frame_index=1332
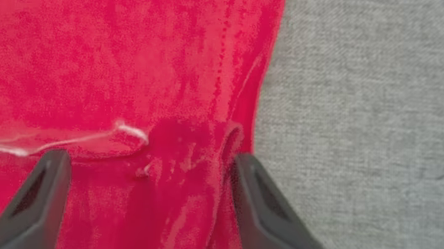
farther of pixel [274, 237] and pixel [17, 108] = pixel [17, 108]
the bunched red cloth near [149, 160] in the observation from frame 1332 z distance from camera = 11 cm
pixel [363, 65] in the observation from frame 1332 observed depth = 13 cm
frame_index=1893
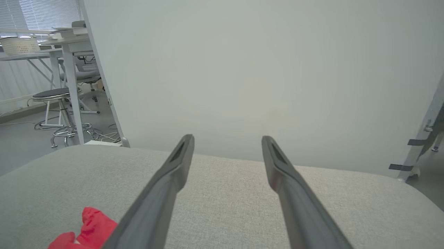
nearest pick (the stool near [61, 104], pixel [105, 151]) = pixel [105, 151]
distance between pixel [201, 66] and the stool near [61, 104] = 146 cm
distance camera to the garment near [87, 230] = 25 cm
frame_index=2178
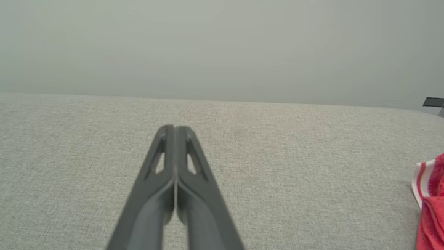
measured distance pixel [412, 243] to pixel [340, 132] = 16 cm
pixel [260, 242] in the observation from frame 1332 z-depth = 8 cm
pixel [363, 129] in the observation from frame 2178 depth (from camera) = 43 cm
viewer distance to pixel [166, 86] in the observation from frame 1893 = 69 cm
